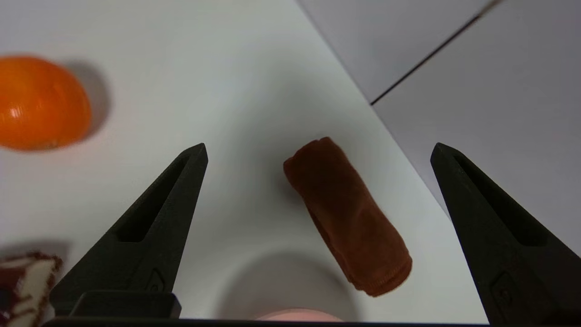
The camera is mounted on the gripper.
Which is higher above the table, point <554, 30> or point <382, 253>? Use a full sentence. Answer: The one that's higher is point <554, 30>.
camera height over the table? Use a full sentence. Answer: The lens's height over the table is 12.1 inches.
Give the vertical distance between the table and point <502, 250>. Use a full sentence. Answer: Measured up from the table, point <502, 250> is at 9.7 inches.
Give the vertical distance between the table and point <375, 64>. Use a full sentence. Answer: Measured up from the table, point <375, 64> is at 1.7 inches.
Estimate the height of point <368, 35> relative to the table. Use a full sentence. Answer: Measured up from the table, point <368, 35> is at 2.4 inches.
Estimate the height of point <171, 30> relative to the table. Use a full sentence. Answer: Relative to the table, the height of point <171, 30> is 0.0 inches.
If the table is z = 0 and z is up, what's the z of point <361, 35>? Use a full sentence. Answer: Measured up from the table, point <361, 35> is at 2.1 inches.
